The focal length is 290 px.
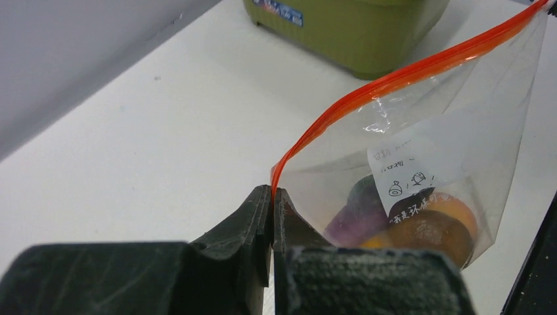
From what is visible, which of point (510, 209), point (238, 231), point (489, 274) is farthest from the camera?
point (510, 209)

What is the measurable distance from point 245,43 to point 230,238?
1.806 feet

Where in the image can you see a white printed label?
(404, 174)

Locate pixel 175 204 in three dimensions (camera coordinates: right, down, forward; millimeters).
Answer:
(-155, 63, 414)

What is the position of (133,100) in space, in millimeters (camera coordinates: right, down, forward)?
(-273, -111, 518)

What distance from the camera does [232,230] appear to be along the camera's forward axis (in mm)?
89

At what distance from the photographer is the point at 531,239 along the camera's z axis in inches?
13.97

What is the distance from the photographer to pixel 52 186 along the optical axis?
444mm

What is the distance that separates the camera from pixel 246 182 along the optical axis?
423 millimetres

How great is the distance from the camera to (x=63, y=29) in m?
0.48

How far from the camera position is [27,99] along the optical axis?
0.49 meters

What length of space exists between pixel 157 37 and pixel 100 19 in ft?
0.36

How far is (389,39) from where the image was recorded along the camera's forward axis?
40.6 centimetres

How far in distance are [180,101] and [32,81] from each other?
0.823 feet

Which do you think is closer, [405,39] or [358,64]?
[405,39]

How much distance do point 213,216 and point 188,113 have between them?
19.8 centimetres

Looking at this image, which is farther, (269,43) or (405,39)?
(269,43)

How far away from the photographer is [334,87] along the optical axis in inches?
19.53
